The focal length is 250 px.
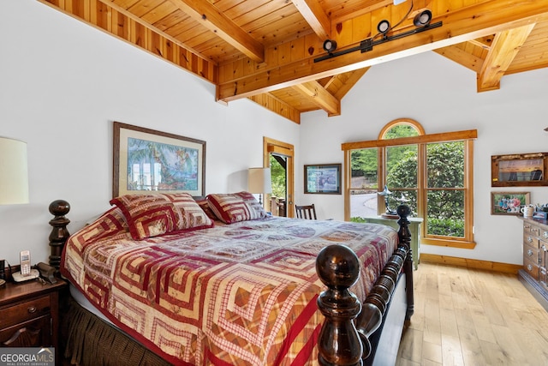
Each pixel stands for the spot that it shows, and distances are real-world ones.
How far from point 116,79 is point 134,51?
1.26ft

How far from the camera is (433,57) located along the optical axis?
3947 mm

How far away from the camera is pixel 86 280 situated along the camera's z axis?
1.55 meters

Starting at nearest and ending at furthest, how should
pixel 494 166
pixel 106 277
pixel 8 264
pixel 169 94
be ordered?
pixel 106 277 → pixel 8 264 → pixel 169 94 → pixel 494 166

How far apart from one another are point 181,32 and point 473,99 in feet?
13.4

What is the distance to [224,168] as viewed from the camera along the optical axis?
135 inches

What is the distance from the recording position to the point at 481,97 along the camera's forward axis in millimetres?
3641

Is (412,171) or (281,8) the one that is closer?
(281,8)

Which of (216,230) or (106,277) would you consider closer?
(106,277)

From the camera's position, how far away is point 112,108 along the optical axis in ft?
7.34

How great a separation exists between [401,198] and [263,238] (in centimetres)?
338

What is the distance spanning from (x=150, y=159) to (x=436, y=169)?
13.6ft

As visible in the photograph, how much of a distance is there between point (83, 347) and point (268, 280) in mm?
1480

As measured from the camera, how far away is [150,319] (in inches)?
47.0

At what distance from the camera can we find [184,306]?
107 centimetres

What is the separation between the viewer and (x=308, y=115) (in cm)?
516

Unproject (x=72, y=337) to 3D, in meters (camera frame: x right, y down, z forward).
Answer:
(-1.34, 1.03, 1.66)

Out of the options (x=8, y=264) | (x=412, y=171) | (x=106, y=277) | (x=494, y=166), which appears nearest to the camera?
(x=106, y=277)

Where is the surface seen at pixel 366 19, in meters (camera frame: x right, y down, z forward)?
(0.86, -1.52, 2.31)

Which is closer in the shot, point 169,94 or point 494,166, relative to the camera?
point 169,94

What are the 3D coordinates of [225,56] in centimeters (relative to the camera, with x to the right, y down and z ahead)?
(-61, -160, 314)

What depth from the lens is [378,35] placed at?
7.26 ft

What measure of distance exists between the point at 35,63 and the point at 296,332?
8.11ft
